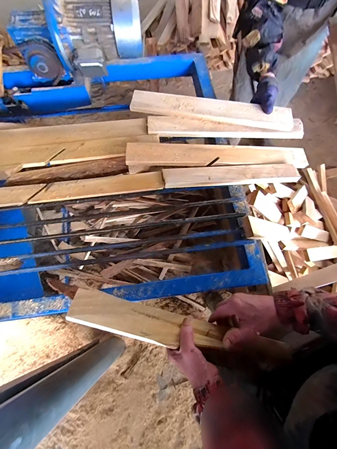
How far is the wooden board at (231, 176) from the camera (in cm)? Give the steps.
Opposite edges: (163, 178), (298, 172)
Actual span ≈ 37.8 cm
Span in pixels = √((298 - 163)² + (178 - 172)²) = 135 px
Focal length ≈ 210 px
Depth = focal length × actual span / span in pixels = 210 × 37.8 / 135 = 58.8 cm
